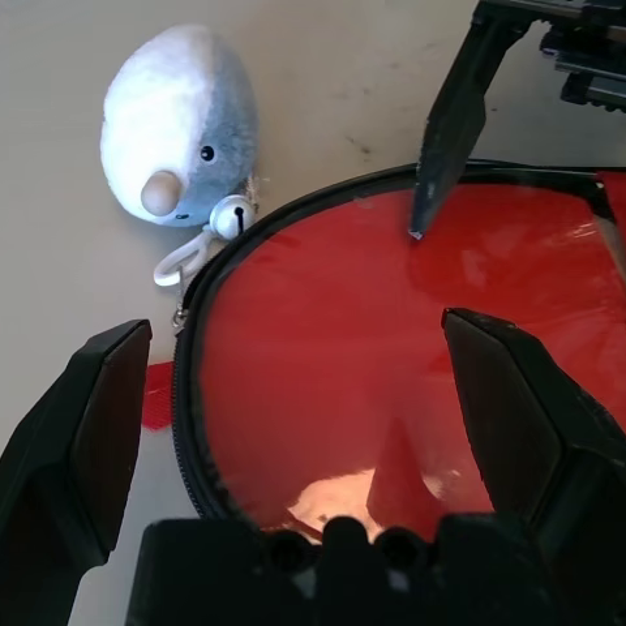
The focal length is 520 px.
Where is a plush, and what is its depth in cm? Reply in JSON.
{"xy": [179, 107], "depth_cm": 21.2}
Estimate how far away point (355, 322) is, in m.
0.187
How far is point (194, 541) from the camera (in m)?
0.063
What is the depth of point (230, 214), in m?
0.229
